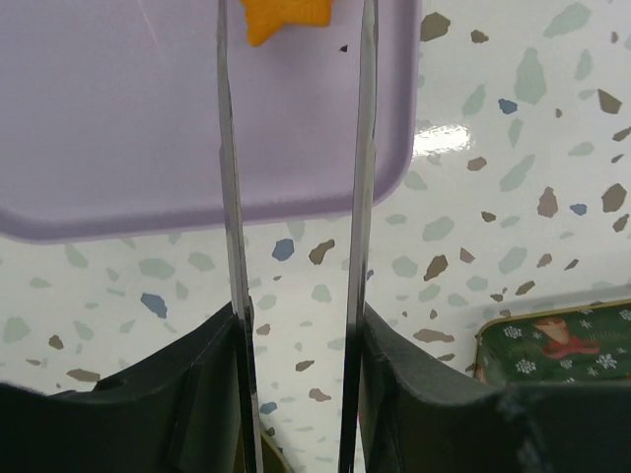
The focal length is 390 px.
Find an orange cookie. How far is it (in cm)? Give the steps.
Location: (266, 15)
Edges: (246, 23), (329, 23)
Apparent size = 329 - 246 = 83 px
True size ≈ 3.3 cm
Depth = focal length · true size / apparent size = 390 · 3.3 / 83 = 15.5 cm
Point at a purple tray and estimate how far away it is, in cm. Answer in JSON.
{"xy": [110, 120], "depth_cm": 17.8}
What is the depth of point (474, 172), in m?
0.21
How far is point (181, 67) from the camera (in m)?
0.17
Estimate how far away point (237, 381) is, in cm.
12.6
